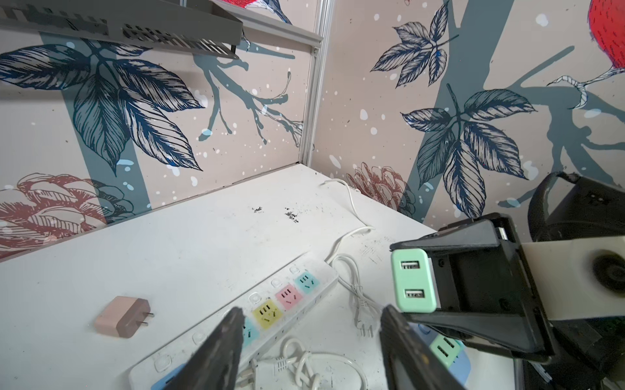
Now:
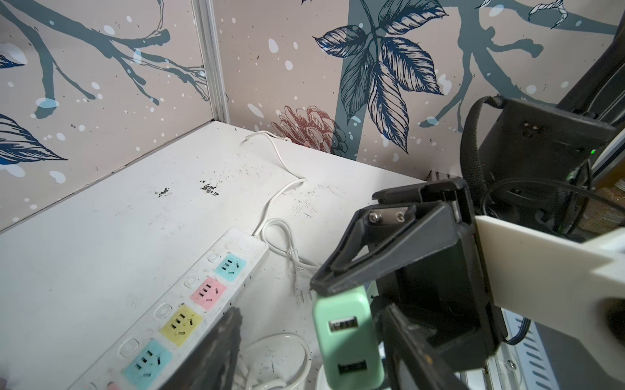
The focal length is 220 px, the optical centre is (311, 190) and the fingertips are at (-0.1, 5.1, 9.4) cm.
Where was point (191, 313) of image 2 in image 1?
[274, 307]
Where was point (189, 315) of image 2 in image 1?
[273, 308]
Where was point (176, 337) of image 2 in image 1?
[262, 321]
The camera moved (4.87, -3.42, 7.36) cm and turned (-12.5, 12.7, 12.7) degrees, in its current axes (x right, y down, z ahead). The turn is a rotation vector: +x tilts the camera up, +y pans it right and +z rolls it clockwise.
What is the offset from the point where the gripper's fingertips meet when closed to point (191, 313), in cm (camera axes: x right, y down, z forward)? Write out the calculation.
Same point in image 1: (274, 307)
Lens distortion: small
Without the rotation = (274, 307) rotated by (12.5, -12.7, -12.7) degrees = (248, 265)
Shift in x = 248 - 191 = 57 px
Pixels from centre = 248 - 311 = -63 px
Depth = (focal length * move right - pixels from centre * move ahead) / shift = (220 * 4.87 - (-63) * 7.36) / 57 = (1071.4 - (-463.68)) / 57 = 1535.08 / 57 = 26.9 cm
Right of the camera: about -14.7 cm
Down from the camera: about 14.2 cm
From the fingertips = (right, down, depth) - fingertips = (-14.7, 14.2, 26.9) - (-0.1, 5.1, 9.4) = (-14.6, 9.1, 17.5) cm
Would the fingertips close on that exact spot? no
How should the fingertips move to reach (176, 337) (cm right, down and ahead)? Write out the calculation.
Same point in image 1: (262, 321)
Lens distortion: small
Without the rotation = (262, 321) rotated by (12.5, -12.7, -12.7) degrees = (240, 280)
Shift in x = 240 - 176 = 64 px
Pixels from centre = 240 - 311 = -71 px
Depth = (focal length * move right - pixels from centre * move ahead) / shift = (220 * 4.87 - (-71) * 7.36) / 64 = (1071.4 - (-522.56)) / 64 = 1593.96 / 64 = 24.9 cm
Right of the camera: about -15.3 cm
Down from the camera: about 15.7 cm
From the fingertips = (right, down, depth) - fingertips = (-15.3, 15.7, 24.9) - (-0.1, 5.1, 9.4) = (-15.2, 10.6, 15.5) cm
Would the fingertips close on that exact spot? no
